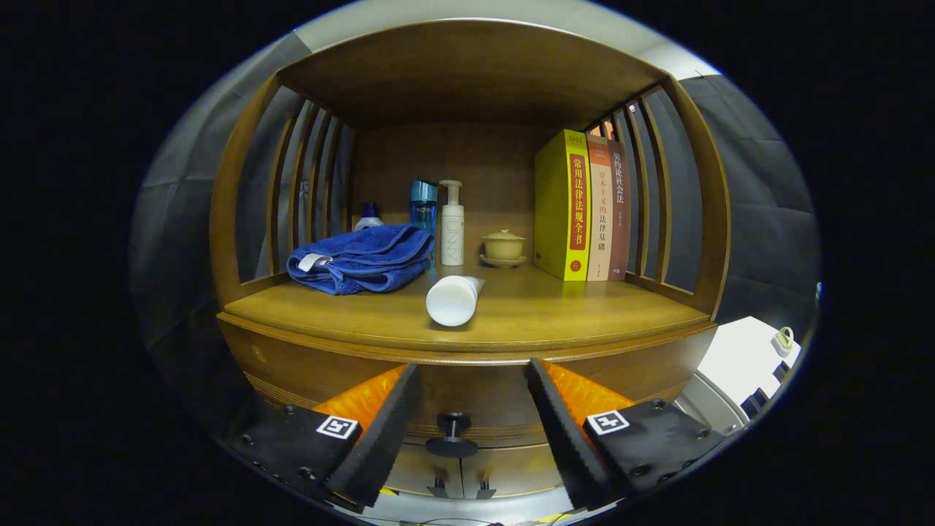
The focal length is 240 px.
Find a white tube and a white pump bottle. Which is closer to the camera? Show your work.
White tube: pixel (453, 294), depth ≈ 18.9 cm
White pump bottle: pixel (453, 210), depth ≈ 49.5 cm
Compare the depths: 18.9 < 49.5
Closer to the camera: white tube
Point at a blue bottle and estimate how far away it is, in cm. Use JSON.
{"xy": [424, 191], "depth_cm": 46.0}
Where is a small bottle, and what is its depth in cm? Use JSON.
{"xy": [368, 221], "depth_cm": 49.2}
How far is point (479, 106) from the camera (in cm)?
40.0
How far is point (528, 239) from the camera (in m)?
0.549
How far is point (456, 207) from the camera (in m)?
0.497
